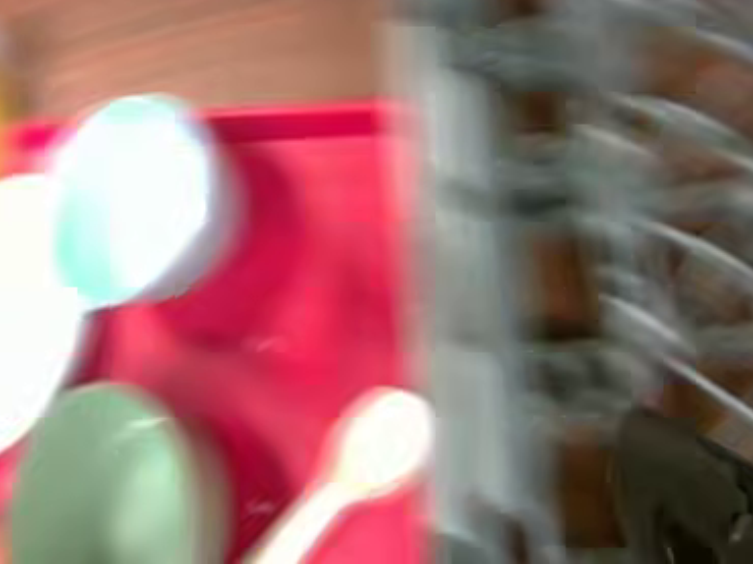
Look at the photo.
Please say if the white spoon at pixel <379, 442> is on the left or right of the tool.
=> Hmm, right.
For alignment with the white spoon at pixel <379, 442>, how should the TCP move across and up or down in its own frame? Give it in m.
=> Shift 0.034 meters right and 0.143 meters down.
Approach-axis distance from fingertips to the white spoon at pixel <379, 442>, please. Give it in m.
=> 0.142 meters.
